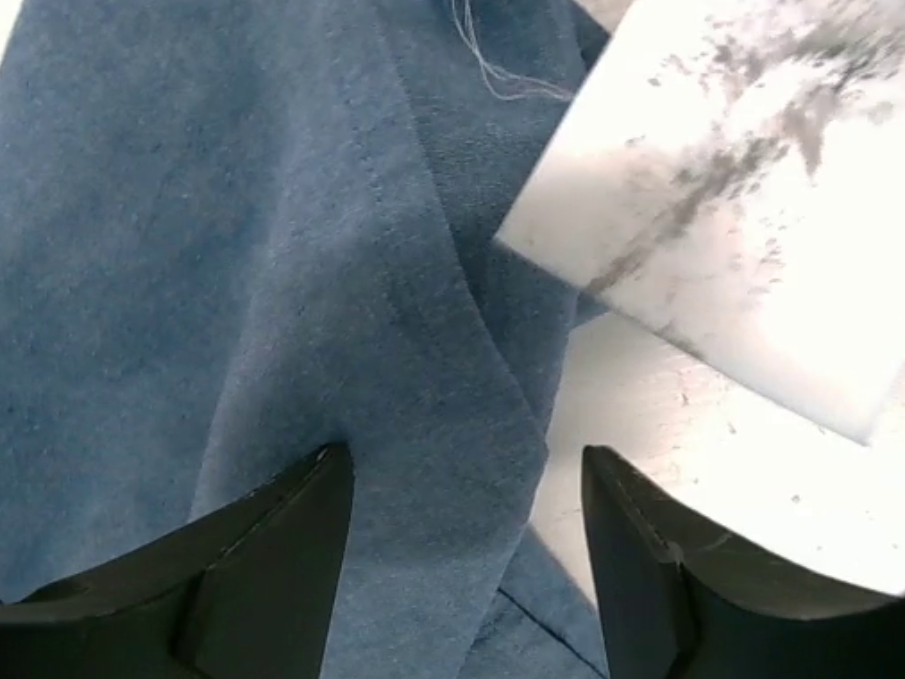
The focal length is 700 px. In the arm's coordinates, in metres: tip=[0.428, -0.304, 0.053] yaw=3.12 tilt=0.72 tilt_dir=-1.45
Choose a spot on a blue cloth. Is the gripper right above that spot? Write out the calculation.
Blue cloth: pixel (206, 258)
Going straight down, the gripper lands at: (460, 459)
Error right in the image ≈ -0.059 m
Error up in the image ≈ 0.043 m
Image right, in the arm's axes = (cos(yaw), sin(yaw)) = (cos(3.12), sin(3.12)) = (-1.000, 0.022)
Image up, in the arm's axes = (-sin(yaw), cos(yaw)) = (-0.022, -1.000)
Move = error right · image right + error up · image up = -0.059 · (-1.000, 0.022) + 0.043 · (-0.022, -1.000) = (0.058, -0.044) m
Goal = tip + move = (0.428, -0.304) + (0.058, -0.044) = (0.486, -0.348) m
Distance to move = √(0.058² + (-0.044)²) = 0.073 m
Lined up (within 0.02 m)? 0.073 ≥ 0.02, so no
